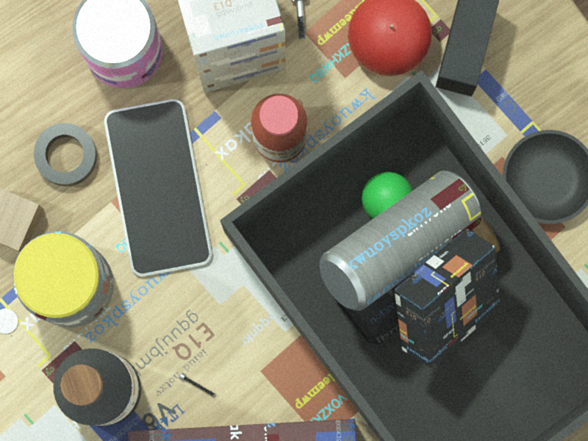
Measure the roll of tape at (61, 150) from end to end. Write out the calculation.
Actual size ~ 5.3 cm
Endpoints: (42, 131), (87, 176)
Size in the image = sqrt((87 - 42)**2 + (176 - 131)**2) = 64 px
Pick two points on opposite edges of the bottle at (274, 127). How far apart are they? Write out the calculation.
Actual size ~ 4.4 cm
Endpoints: (251, 127), (306, 127)
Size in the image = 306 - 251 = 55 px
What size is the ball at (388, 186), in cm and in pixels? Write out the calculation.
Actual size ~ 4.0 cm
Endpoints: (363, 205), (402, 176)
Size in the image = sqrt((402 - 363)**2 + (205 - 176)**2) = 49 px
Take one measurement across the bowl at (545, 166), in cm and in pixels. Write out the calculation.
Actual size ~ 7.8 cm
Endpoints: (545, 130), (545, 223)
Size in the image = 223 - 130 = 93 px
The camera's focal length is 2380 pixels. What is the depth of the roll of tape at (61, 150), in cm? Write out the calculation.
Distance from the camera = focal length * actual size / size in the image = 2380 * 5.3 / 64 = 197.1 cm
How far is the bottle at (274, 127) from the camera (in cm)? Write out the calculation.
Distance from the camera = focal length * actual size / size in the image = 2380 * 4.4 / 55 = 190.4 cm
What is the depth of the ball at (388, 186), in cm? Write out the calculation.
Distance from the camera = focal length * actual size / size in the image = 2380 * 4.0 / 49 = 194.3 cm
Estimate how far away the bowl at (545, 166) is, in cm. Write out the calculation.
Distance from the camera = focal length * actual size / size in the image = 2380 * 7.8 / 93 = 199.6 cm
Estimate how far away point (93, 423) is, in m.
1.85
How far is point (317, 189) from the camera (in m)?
2.00
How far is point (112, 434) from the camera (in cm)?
198.9
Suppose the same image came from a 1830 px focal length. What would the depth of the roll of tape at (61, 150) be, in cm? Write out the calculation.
Distance from the camera = focal length * actual size / size in the image = 1830 * 5.3 / 64 = 151.5 cm
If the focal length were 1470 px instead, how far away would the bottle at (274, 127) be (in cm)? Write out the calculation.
Distance from the camera = focal length * actual size / size in the image = 1470 * 4.4 / 55 = 117.6 cm
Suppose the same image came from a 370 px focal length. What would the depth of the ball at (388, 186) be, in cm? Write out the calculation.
Distance from the camera = focal length * actual size / size in the image = 370 * 4.0 / 49 = 30.2 cm
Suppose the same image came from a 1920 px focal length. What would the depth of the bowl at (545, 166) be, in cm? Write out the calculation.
Distance from the camera = focal length * actual size / size in the image = 1920 * 7.8 / 93 = 161.0 cm
